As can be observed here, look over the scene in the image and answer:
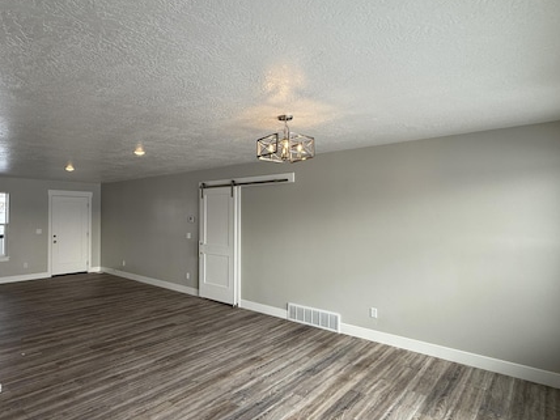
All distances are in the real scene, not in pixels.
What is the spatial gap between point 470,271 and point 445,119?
63.4 inches

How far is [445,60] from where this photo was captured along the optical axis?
2.01 metres

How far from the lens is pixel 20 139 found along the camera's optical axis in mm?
3310

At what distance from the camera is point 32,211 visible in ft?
23.1

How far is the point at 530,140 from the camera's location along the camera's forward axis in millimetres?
3566

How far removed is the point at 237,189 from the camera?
18.5ft

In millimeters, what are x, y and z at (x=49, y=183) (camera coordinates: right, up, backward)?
(-5609, 632, -7373)

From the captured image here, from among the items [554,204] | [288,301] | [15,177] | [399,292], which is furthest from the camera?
[15,177]

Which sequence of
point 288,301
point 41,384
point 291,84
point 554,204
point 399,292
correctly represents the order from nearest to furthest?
1. point 291,84
2. point 41,384
3. point 554,204
4. point 399,292
5. point 288,301

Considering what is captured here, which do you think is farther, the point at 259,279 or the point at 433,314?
the point at 259,279

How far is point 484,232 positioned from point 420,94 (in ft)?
6.25

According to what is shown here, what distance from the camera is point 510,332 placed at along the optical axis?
3622 millimetres

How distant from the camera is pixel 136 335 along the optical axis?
4084 mm

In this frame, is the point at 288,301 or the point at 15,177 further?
the point at 15,177

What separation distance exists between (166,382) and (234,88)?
2.62 meters

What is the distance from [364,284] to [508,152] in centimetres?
204

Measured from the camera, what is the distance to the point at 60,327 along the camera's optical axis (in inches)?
164

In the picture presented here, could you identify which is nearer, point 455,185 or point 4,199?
point 455,185

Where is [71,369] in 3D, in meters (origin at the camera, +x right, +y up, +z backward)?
(-2.09, -1.59, -3.06)

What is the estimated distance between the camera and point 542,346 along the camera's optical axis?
11.5ft

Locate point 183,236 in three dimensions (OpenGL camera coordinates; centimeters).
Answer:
(-197, -53, -651)

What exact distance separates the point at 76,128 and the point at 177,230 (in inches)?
150

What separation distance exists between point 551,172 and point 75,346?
5200 mm
